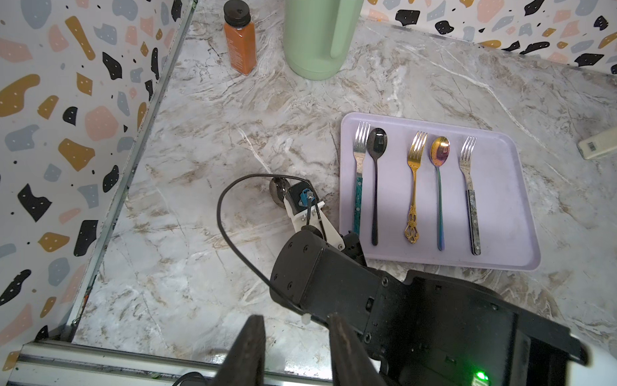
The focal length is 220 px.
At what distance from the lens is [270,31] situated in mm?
494

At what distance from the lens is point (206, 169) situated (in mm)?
388

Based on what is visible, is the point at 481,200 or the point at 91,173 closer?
the point at 91,173

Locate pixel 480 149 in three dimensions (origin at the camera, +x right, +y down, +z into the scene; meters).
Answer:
(0.357, -0.083, 0.480)

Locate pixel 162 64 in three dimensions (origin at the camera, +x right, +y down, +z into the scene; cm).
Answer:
(-31.9, -26.2, 48.1)

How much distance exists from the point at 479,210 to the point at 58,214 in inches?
27.38

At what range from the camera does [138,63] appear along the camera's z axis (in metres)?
0.416

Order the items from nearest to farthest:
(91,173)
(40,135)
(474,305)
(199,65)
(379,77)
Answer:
(474,305) < (40,135) < (91,173) < (199,65) < (379,77)

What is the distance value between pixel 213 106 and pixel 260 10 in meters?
0.258

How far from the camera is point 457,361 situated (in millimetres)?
121

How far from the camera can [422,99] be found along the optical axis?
0.498 meters

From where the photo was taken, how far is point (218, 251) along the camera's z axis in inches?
13.89

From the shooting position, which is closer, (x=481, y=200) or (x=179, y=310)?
(x=179, y=310)

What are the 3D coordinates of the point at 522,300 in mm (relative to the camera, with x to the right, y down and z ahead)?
(375, 176, 403)

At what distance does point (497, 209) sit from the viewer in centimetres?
44.4

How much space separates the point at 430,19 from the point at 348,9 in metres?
0.375

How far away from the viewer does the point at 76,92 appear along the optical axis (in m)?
0.310

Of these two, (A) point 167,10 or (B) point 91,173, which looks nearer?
(B) point 91,173

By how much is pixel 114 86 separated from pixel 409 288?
0.509 m

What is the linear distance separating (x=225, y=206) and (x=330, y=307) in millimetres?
286

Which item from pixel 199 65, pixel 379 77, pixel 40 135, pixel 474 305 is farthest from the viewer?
pixel 379 77

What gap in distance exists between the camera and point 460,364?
12.0cm

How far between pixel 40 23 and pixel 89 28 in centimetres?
6.8
